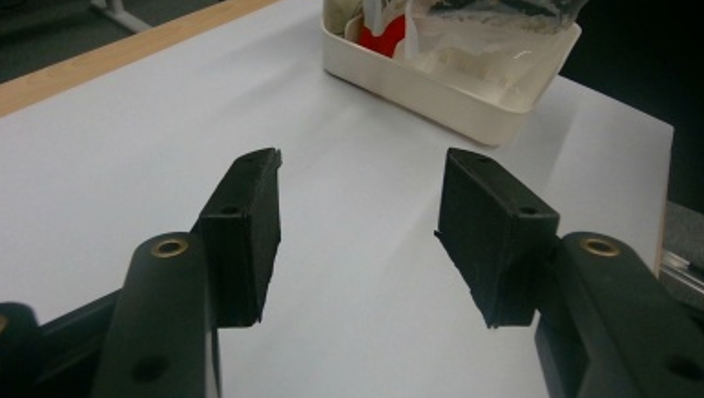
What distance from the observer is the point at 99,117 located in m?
0.336

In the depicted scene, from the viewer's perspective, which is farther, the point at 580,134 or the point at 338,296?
the point at 580,134

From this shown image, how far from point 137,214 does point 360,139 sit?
0.200m

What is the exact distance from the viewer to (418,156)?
374mm

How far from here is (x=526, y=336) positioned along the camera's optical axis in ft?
0.887

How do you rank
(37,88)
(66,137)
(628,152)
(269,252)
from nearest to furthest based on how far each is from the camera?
(269,252) < (66,137) < (37,88) < (628,152)

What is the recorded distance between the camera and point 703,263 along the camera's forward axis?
1319mm

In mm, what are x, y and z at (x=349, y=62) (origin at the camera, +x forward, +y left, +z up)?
(407, 3, 140)

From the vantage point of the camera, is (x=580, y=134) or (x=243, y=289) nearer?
(x=243, y=289)

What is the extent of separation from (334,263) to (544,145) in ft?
0.897

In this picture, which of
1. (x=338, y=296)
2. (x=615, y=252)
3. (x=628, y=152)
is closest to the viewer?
(x=615, y=252)

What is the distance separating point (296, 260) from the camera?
27.8cm

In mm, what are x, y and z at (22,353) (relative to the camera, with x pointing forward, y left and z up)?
(56, 49, -23)

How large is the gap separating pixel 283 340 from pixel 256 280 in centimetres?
17.2

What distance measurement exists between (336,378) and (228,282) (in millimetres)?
173

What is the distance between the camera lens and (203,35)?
44.9 centimetres

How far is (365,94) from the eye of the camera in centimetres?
42.6

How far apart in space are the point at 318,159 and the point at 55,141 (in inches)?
8.45

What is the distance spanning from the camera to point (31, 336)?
59 millimetres

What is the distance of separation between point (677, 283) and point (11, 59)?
235.5 centimetres

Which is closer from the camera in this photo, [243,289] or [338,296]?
[243,289]

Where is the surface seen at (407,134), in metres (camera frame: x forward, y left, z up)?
(0.393, -0.054, 0.064)

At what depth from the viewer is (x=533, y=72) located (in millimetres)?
446
